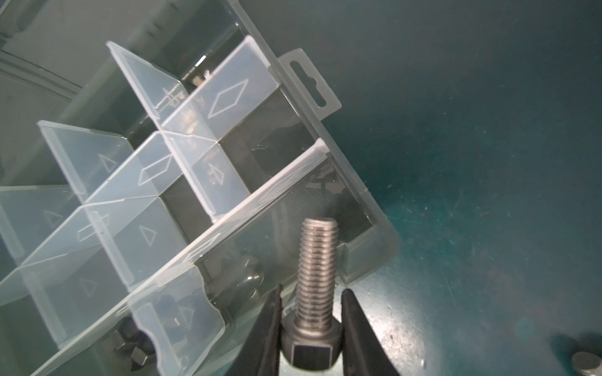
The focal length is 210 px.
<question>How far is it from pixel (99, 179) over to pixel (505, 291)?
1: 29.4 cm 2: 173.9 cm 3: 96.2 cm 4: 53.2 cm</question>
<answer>1: 29.4 cm</answer>
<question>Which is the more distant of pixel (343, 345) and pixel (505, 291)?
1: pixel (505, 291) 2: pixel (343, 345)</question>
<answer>1: pixel (505, 291)</answer>
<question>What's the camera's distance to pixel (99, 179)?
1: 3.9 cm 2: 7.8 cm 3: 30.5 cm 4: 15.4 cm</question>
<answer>4: 15.4 cm</answer>
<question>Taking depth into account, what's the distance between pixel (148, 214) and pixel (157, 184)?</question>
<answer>2.3 cm</answer>
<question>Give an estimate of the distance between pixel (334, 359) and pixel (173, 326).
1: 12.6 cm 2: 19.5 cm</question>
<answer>1: 12.6 cm</answer>
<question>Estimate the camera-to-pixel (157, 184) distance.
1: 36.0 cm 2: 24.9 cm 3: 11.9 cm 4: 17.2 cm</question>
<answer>4: 17.2 cm</answer>
